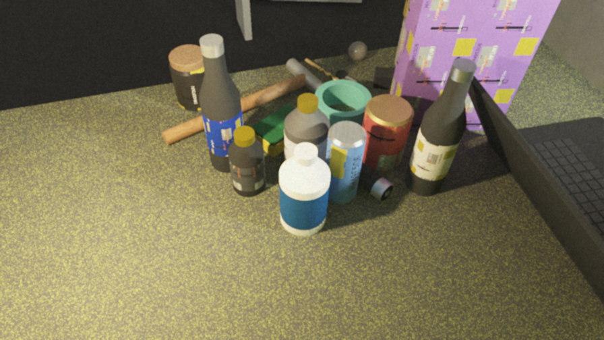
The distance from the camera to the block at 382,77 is 87.1cm.
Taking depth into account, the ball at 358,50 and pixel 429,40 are 26.8cm apart.
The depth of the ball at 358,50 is 92.1cm.
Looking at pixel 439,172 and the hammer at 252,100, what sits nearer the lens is pixel 439,172.
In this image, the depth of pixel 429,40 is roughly 66.9cm.
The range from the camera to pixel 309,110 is 63.4cm.
